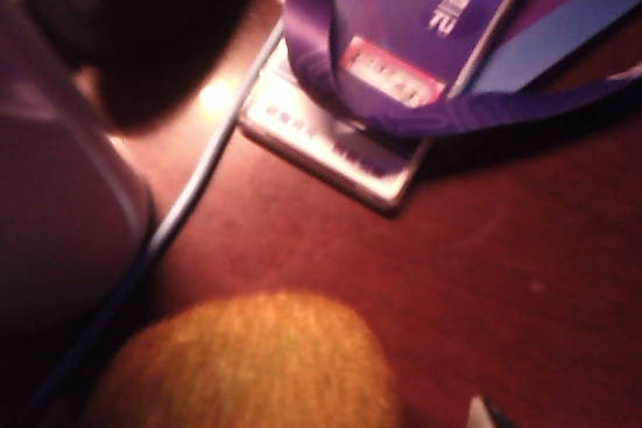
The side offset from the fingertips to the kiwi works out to 0.1 centimetres to the left.
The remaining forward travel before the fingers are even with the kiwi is 0.8 centimetres.
